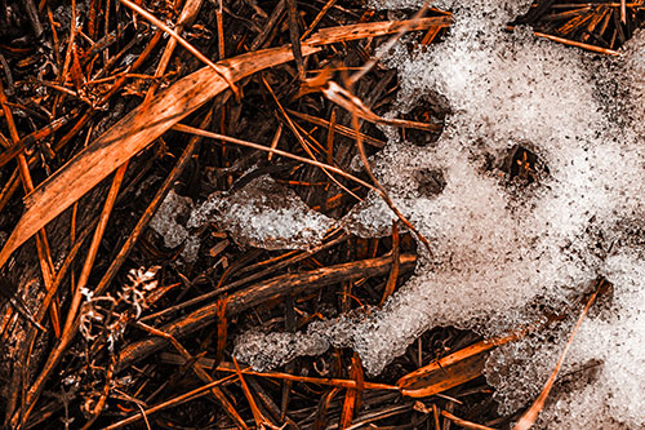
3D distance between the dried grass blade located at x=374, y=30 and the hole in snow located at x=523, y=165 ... 10.3 cm
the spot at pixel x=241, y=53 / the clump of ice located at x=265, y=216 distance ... 8.4 cm
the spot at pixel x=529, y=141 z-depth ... 38.4 cm
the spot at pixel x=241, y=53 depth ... 38.3 cm
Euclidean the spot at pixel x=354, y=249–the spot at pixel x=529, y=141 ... 10.5 cm
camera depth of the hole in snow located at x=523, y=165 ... 38.8 cm
